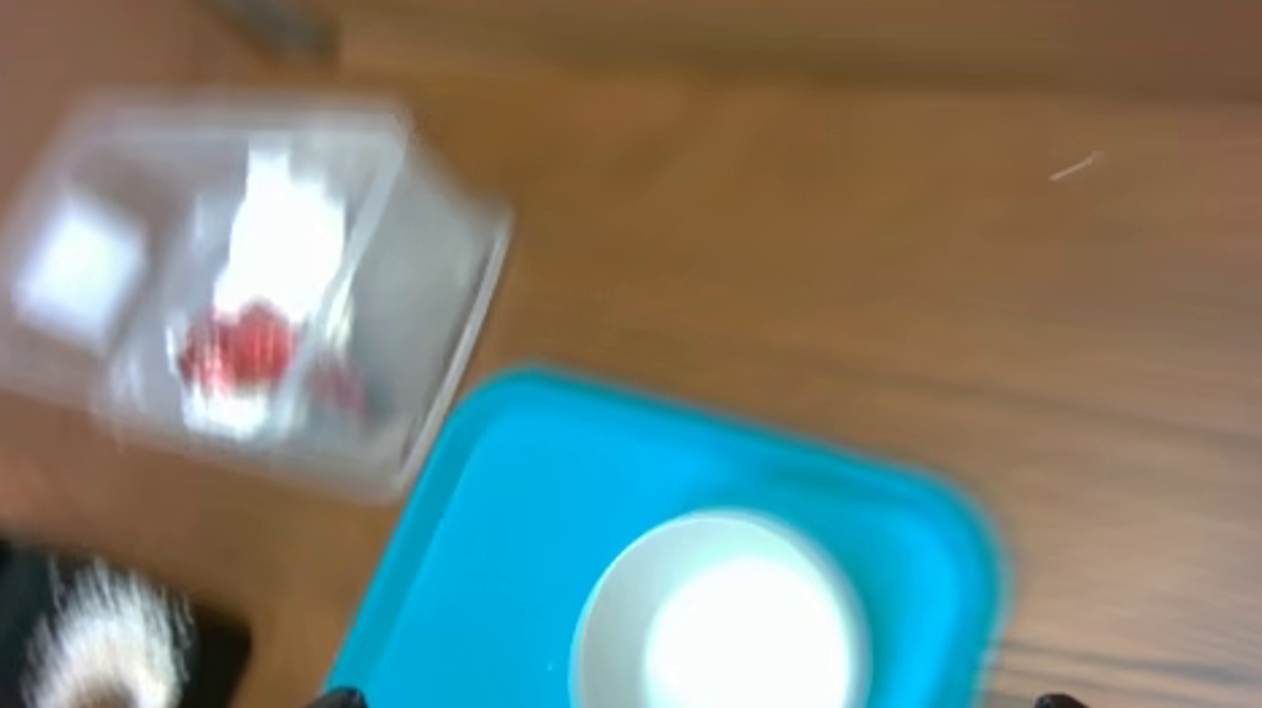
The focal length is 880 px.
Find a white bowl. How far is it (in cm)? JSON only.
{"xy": [717, 649], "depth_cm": 38.3}
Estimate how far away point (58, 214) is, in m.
0.585
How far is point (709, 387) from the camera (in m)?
0.445
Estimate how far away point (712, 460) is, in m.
0.422
